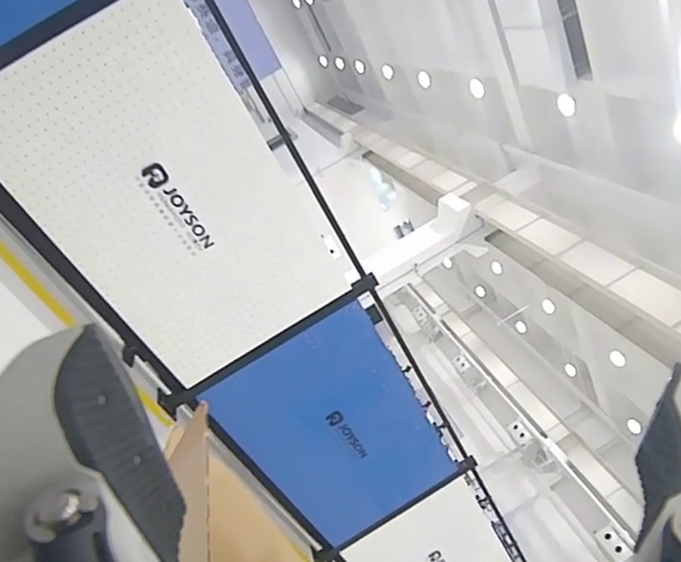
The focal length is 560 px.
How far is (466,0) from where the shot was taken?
40.272ft

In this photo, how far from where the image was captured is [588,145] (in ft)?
36.837

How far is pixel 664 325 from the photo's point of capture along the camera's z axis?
9241mm

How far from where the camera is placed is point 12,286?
2038 millimetres

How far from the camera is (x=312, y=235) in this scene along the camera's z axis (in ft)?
8.578

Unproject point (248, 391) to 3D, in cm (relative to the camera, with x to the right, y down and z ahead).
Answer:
(-46.2, 55.9, 282.3)

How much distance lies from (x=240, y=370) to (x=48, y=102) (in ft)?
4.523

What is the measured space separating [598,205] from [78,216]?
11120 mm

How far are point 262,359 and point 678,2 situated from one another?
9.060 meters

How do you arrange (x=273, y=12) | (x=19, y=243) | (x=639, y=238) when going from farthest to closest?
(x=273, y=12) → (x=639, y=238) → (x=19, y=243)

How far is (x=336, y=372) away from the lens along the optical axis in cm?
289.9

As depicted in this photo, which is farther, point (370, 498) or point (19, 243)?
point (370, 498)

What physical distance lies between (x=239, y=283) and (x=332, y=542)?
1798 mm

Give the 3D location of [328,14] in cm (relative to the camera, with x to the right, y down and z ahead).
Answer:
(-31.8, -746.6, 1633.5)

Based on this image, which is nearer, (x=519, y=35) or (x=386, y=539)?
(x=386, y=539)

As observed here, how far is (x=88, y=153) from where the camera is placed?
2.281 metres

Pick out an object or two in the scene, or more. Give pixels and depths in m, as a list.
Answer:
- box (241, 539): 0.514 m

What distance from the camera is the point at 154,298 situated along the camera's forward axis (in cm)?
254.8
